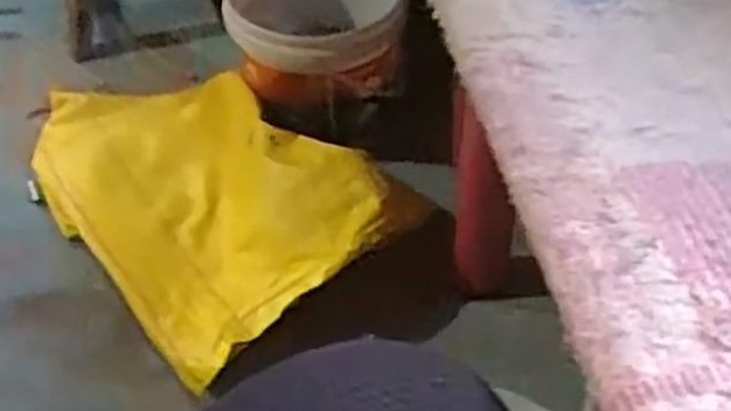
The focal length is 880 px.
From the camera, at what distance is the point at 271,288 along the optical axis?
855mm

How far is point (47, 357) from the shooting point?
887 mm

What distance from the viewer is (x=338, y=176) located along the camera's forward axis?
864 mm

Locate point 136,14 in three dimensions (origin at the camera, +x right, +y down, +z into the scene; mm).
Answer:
(-304, -253, 1176)

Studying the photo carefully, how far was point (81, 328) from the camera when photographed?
89.7cm

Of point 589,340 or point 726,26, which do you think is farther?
point 726,26

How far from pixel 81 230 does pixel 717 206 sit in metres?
0.77

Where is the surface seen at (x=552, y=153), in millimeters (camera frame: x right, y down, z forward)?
(74, -21, 348)

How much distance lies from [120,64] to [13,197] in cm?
35.3

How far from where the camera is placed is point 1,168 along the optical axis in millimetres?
1058

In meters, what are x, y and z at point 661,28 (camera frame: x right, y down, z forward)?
(0.144, -0.086, 0.424)

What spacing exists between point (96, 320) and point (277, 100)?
1.103ft

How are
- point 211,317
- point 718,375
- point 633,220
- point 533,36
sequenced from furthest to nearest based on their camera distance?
point 211,317 > point 533,36 > point 633,220 > point 718,375

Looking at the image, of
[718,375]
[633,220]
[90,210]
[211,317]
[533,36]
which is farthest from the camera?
[90,210]

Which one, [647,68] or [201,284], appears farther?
[201,284]

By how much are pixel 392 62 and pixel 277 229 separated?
20.2 centimetres

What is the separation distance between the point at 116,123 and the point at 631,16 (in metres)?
0.75

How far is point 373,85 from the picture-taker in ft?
3.03

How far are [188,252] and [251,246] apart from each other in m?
0.08

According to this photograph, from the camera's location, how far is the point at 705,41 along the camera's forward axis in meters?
0.42

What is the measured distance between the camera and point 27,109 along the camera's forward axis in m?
1.13

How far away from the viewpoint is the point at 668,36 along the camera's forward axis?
1.389ft

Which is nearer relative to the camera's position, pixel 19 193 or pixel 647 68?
pixel 647 68
